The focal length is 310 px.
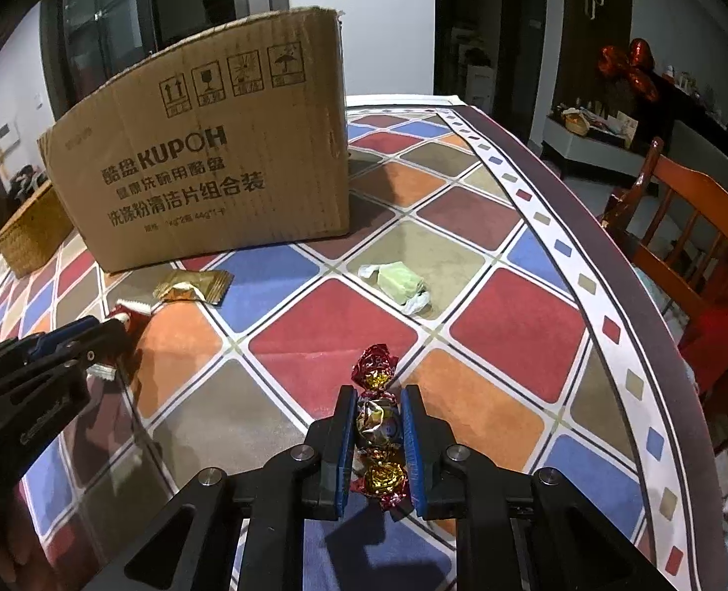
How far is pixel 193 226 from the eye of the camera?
7.32 inches

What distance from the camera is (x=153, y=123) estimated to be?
12.5cm

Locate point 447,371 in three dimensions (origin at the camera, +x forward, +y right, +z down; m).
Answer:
(0.137, 0.039, 0.035)

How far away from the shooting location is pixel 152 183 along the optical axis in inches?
6.08

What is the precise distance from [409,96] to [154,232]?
1.817ft

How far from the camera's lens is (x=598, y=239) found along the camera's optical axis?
195 mm

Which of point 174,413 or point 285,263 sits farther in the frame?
point 285,263

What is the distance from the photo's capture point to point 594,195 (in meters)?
1.626

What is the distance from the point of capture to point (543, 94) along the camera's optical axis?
1735mm

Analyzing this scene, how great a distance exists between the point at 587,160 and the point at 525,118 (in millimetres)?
869

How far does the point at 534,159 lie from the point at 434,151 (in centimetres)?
11.9

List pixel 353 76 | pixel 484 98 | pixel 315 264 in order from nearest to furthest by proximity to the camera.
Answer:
pixel 315 264
pixel 353 76
pixel 484 98

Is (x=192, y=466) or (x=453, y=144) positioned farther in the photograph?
(x=453, y=144)

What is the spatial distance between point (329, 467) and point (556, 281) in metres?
0.174

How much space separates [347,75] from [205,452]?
1.394 m

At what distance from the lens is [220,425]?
125 millimetres

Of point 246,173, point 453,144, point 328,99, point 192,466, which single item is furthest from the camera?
point 453,144

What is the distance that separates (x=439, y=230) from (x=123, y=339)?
0.219 m

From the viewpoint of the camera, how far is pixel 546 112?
69.65 inches

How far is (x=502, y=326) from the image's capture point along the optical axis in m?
0.151

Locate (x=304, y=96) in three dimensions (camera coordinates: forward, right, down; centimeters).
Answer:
(13.0, -3.1, -10.1)

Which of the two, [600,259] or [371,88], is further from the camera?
[371,88]

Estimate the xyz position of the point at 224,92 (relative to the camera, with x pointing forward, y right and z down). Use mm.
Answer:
(121, -73, -105)
